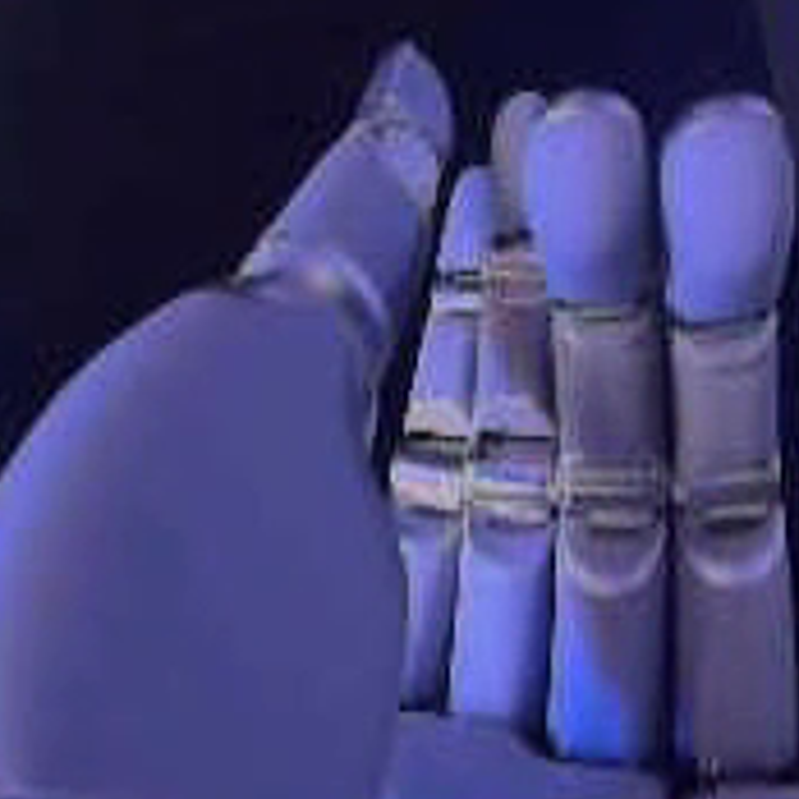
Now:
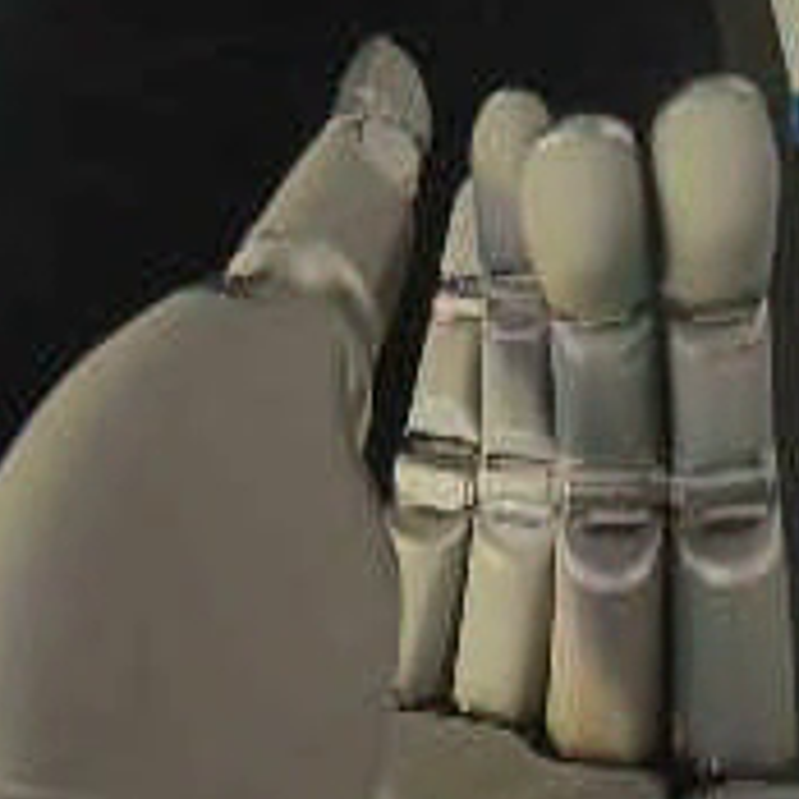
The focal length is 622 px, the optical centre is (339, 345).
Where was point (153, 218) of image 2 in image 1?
[185, 185]
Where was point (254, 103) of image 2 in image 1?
[284, 68]
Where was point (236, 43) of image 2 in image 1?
[263, 11]
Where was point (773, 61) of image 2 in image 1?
out of view
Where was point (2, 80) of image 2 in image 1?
[27, 60]
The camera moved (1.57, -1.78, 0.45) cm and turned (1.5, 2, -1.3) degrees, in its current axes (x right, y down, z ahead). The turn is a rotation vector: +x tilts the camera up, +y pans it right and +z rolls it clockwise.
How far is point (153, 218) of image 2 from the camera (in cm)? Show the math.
Same point in image 1: (185, 185)
Lens distortion: too large to triangulate
Depth ≈ 71.9 cm
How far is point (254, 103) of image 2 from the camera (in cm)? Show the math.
Same point in image 1: (284, 68)
Lens distortion: too large to triangulate
Depth ≈ 71.5 cm
